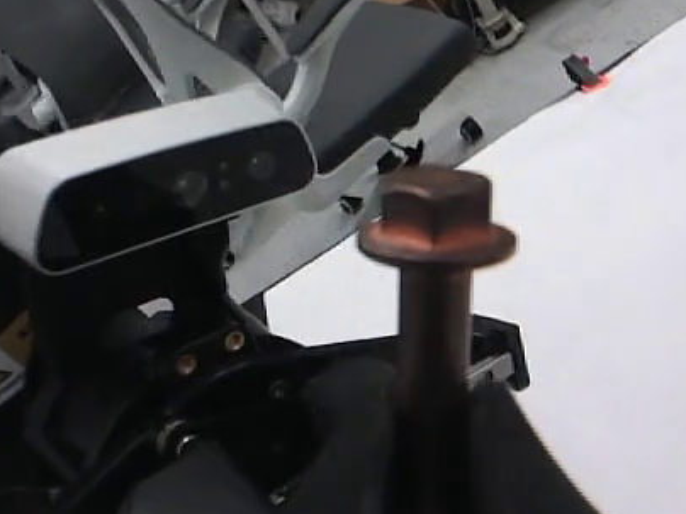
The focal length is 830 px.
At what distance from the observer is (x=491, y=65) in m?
2.129

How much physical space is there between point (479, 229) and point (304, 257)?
1.910 meters

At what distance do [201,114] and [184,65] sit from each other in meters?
1.236

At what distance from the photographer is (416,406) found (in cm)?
10.1

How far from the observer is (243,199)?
0.214 metres

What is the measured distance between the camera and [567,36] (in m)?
2.007

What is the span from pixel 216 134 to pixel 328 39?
114.2 centimetres

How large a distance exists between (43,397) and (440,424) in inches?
5.97

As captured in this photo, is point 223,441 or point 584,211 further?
point 584,211

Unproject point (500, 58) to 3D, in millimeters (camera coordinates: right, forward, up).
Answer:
(409, 2127, 520)

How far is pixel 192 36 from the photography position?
1.354 meters

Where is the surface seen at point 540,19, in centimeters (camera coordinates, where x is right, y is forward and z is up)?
(52.4, 214.9, 63.2)

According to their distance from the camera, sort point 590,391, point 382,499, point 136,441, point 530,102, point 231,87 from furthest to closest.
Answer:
1. point 530,102
2. point 231,87
3. point 590,391
4. point 136,441
5. point 382,499

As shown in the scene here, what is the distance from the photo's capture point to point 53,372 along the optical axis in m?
0.220

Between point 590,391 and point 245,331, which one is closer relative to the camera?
point 245,331

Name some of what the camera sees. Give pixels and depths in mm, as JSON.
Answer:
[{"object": "bolt", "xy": [430, 353], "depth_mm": 99}]

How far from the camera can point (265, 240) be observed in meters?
2.172

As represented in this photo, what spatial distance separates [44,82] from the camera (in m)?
2.298
